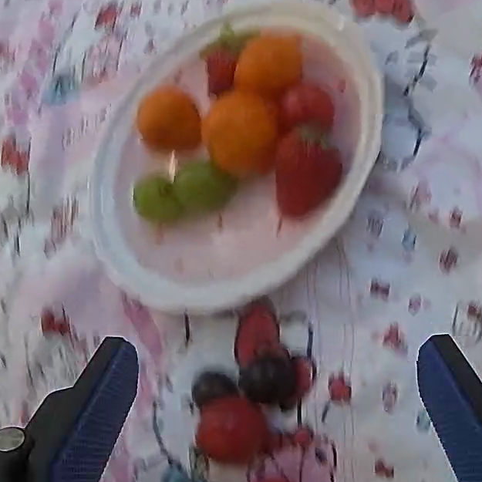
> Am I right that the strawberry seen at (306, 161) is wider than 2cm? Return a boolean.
True
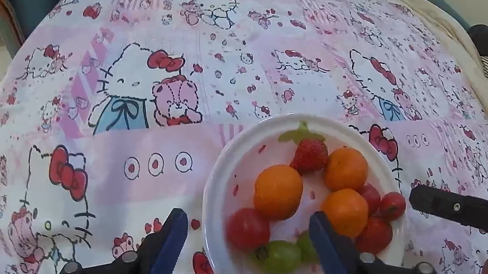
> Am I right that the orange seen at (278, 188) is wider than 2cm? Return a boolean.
True
